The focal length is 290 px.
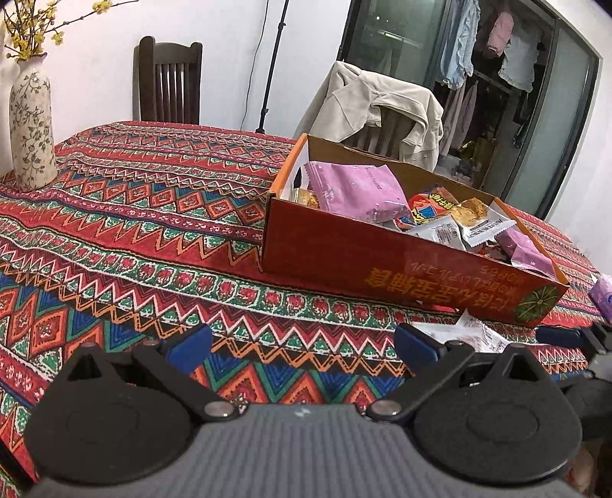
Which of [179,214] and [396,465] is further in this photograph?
[179,214]

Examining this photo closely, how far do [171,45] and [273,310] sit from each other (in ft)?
2.905

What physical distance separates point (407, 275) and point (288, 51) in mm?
1701

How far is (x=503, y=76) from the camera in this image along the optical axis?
6.293ft

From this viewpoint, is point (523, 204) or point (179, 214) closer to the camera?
point (179, 214)

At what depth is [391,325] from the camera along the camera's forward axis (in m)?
0.220

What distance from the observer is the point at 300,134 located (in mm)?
1118

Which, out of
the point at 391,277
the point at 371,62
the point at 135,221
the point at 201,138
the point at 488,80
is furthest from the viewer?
the point at 488,80

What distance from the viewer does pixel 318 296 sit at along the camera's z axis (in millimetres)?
230

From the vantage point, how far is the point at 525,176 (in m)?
1.897

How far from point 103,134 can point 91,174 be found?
224 millimetres

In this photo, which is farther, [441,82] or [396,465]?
[441,82]

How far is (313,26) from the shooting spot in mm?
1316

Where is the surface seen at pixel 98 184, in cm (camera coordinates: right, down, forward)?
(-26.9, -9.2, 29.6)

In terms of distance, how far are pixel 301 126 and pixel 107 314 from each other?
1.107m

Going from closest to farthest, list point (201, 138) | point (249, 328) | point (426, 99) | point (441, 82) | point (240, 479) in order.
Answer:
point (240, 479), point (249, 328), point (201, 138), point (426, 99), point (441, 82)

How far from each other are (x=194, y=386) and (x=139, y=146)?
498mm

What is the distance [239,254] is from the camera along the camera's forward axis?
9.89 inches

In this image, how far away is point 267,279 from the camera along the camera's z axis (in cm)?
23.4

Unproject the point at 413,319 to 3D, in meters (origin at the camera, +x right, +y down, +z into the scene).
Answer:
(0.095, 0.056, 0.230)

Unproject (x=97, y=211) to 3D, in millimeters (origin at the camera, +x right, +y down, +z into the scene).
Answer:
(-227, -48, 253)

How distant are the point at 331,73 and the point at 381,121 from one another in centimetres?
28.0

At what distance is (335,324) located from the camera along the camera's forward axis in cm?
21.1
